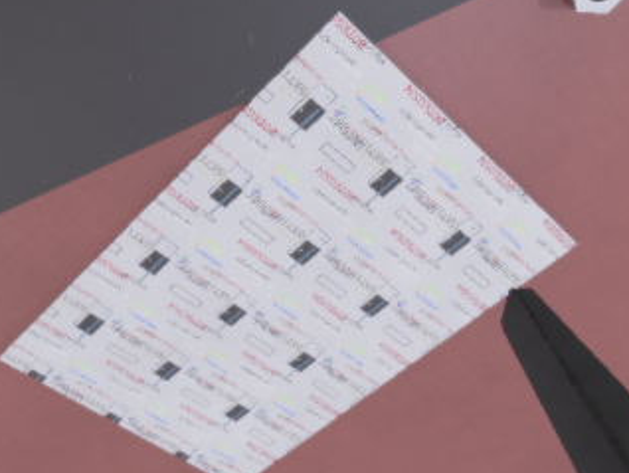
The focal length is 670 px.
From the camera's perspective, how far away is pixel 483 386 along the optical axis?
1.623 ft

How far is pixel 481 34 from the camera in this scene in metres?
0.345

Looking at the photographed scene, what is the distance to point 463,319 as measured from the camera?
0.452 m

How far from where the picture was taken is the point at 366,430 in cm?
50.4

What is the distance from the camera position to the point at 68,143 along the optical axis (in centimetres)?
33.5

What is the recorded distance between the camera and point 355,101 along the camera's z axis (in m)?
0.351

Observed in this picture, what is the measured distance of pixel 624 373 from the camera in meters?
0.507

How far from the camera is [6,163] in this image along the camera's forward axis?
335 mm
